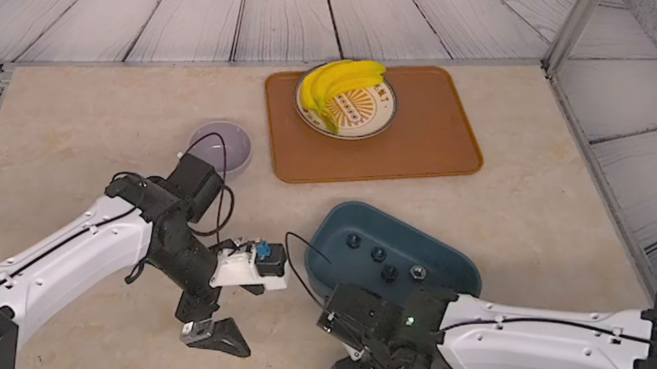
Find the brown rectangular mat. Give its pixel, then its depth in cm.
(430, 130), 110.0 cm
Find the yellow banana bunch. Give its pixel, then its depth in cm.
(320, 83), 111.6 cm
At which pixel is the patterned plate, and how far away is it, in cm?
(350, 101), 115.9 cm
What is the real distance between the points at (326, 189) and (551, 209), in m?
0.383
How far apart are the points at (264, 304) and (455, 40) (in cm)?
68.5
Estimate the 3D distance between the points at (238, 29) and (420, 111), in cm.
39.1
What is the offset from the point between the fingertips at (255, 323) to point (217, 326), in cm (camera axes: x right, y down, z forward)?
-4.5, -2.5, -8.0
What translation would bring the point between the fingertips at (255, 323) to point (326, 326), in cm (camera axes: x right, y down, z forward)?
8.0, -2.7, -8.1
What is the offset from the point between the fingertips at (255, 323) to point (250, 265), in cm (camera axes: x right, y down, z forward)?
-0.7, -9.7, -8.4
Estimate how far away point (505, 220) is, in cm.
100.0
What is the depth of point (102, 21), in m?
1.192
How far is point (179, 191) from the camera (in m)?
0.691
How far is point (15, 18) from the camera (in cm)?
118.4
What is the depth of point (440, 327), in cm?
58.3
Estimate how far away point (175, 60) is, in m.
1.271
